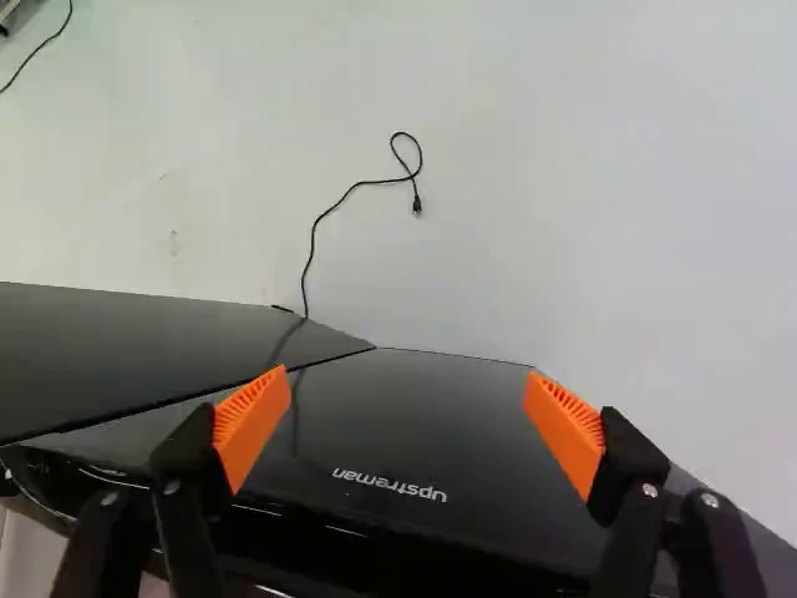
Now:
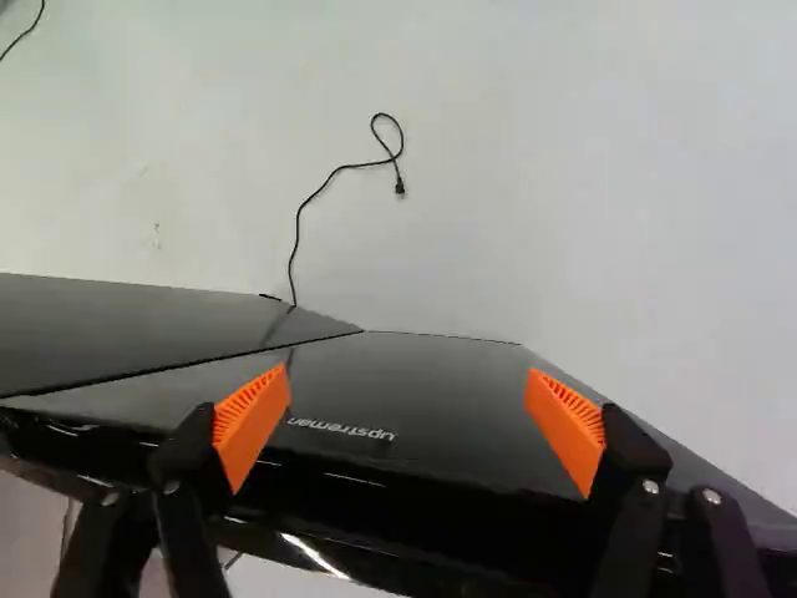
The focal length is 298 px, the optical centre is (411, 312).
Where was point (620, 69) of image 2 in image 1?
[641, 95]
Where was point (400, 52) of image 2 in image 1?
[421, 73]
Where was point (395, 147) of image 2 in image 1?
[413, 165]
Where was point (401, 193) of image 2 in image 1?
[418, 211]
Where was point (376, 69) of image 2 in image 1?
[397, 88]
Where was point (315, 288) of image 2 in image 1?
[328, 302]
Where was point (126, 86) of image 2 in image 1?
[149, 96]
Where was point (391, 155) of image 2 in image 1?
[409, 173]
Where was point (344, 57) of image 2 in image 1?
[365, 76]
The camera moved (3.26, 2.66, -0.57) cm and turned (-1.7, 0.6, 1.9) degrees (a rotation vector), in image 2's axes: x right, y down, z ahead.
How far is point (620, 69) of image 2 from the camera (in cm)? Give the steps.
Match in image 1: (641, 95)
Lens distortion: too large to triangulate
Depth ≈ 84.2 cm
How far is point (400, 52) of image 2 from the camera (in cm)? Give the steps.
Match in image 1: (421, 73)
Lens distortion: small
Without the rotation = (421, 73) rotated by (1.7, -0.6, -1.9) degrees = (410, 58)
Parallax in x = 410 − 400 = 10 px
Pixels from centre = 410 − 411 = -1 px
Depth = (focal length × move right − pixels from centre × move ahead) / parallax = (298 × 3.26 − (-1) × (-0.57)) / 10 = (971.48 − 0.57) / 10 = 970.91 / 10 = 97.1 cm
